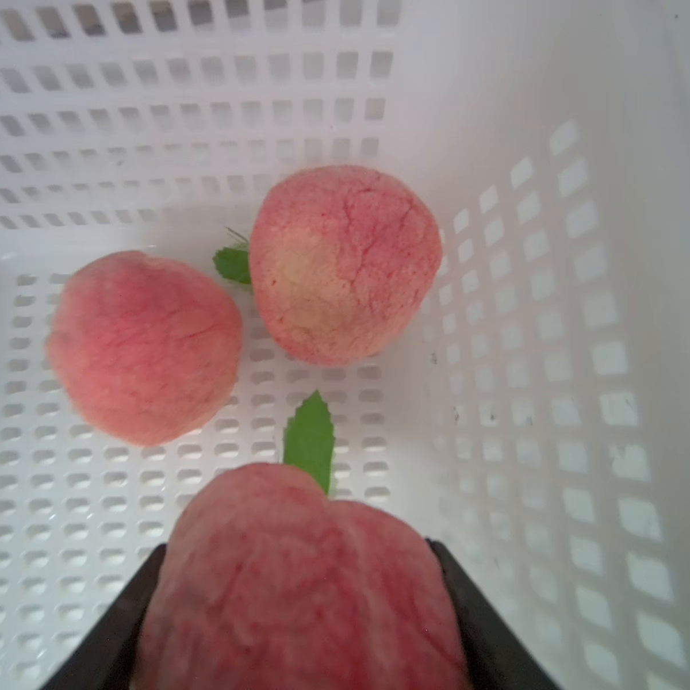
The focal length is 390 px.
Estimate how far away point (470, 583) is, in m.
0.068
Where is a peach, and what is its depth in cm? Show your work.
Position in the image: (145, 341)
Endpoints: (116, 436), (173, 260)
Size in the image = sqrt((173 - 116)^2 + (436 - 260)^2) = 185 px
Actual size: about 5.8 cm
Depth = focal length * actual size / size in the image = 390 * 5.8 / 185 = 12.2 cm
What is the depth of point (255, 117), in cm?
13.5
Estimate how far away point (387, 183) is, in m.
0.124
